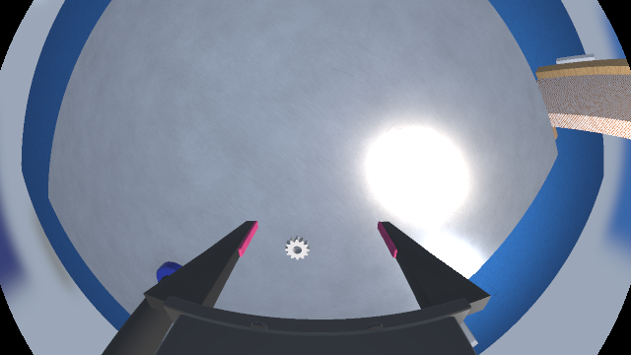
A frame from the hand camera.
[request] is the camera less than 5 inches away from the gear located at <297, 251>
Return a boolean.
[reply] False
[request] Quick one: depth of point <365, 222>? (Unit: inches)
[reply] Depth: 10.2 inches.
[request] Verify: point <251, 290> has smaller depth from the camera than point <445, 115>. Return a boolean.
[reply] False
